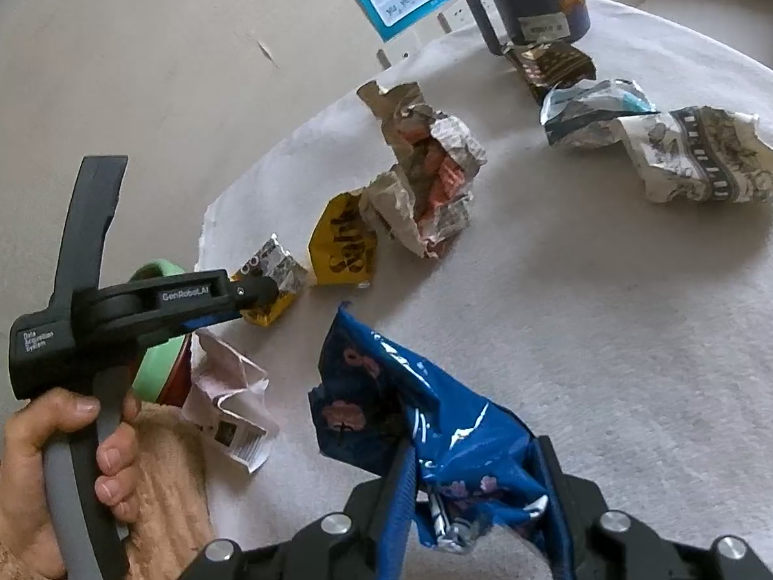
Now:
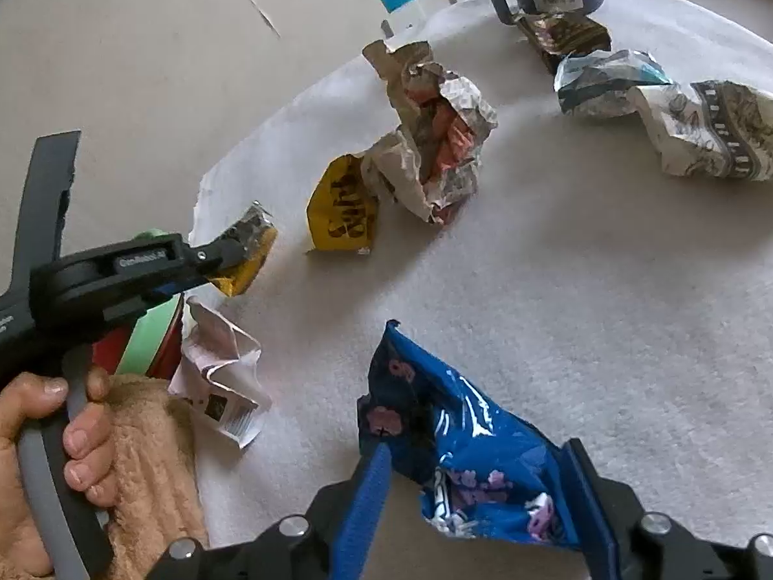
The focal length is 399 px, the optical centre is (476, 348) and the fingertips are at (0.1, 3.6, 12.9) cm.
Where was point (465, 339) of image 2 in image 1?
[460, 367]
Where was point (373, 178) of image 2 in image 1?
[370, 216]
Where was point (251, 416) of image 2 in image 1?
[259, 442]
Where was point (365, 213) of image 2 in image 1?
[364, 248]
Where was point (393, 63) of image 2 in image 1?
[386, 103]
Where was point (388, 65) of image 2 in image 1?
[381, 105]
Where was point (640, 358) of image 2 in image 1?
[625, 381]
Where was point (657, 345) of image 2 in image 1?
[641, 368]
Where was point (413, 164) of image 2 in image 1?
[406, 203]
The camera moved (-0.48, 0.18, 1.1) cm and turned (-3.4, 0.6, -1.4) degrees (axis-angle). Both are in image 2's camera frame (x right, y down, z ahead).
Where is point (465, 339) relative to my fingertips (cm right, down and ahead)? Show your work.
Same point in image 1: (460, 367)
Lens distortion: small
With the camera's turn undone = (460, 367) rotated by (3.4, -0.6, 1.4) degrees = (456, 343)
Parallax in x = 456 - 465 = -9 px, too small to triangulate
Depth ≈ 17.8 cm
Right of the camera = (x - centre x) · depth / focal length = (465 - 476) · 17.8 / 399 = -0.5 cm
Down from the camera = (y - centre y) · depth / focal length = (339 - 348) · 17.8 / 399 = -0.4 cm
From the fingertips = (right, down, depth) - fingertips = (-0.5, -0.4, 17.8) - (0.1, 3.6, 12.9) = (-0.6, -4.0, 4.9) cm
Would closing now pinch that exact spot? no
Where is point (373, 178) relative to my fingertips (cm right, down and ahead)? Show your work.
Same point in image 1: (370, 216)
Lens distortion: too large to triangulate
Depth ≈ 18.0 cm
Right of the camera ≈ -5.1 cm
Down from the camera ≈ -8.4 cm
From the fingertips = (right, down, depth) - fingertips = (-5.1, -8.4, 18.0) - (0.1, 3.6, 12.9) = (-5.2, -12.0, 5.1) cm
Would closing now pinch that exact spot? no
